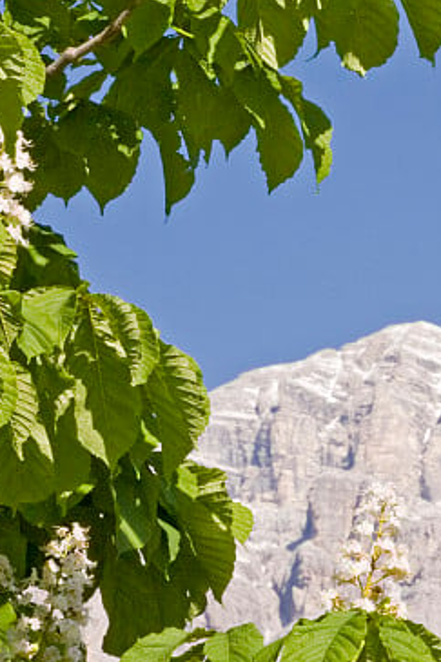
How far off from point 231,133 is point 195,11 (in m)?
0.35

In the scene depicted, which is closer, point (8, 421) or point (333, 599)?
point (8, 421)

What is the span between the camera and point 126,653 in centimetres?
363

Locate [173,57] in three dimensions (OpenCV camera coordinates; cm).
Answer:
(-12, -68, 387)

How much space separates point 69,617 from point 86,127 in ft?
4.31

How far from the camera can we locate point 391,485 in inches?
178

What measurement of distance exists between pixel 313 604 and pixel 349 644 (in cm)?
70

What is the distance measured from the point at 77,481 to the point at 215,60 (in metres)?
1.05

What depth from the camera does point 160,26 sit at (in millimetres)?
3667

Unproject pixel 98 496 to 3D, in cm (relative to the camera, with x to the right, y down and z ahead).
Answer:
(-31, 42, 405)

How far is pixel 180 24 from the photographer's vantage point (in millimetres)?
3795

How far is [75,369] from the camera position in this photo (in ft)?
10.9

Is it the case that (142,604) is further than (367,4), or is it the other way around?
(142,604)

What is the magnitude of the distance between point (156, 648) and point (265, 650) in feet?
0.92

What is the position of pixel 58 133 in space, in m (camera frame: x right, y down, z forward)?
(-0.45, -0.55, 4.33)

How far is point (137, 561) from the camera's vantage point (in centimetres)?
421

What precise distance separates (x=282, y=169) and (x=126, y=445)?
825 mm

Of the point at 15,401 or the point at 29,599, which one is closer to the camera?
the point at 15,401

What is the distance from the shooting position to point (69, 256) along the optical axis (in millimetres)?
4252

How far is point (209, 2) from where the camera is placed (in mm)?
3783

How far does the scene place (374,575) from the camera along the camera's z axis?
13.7 feet
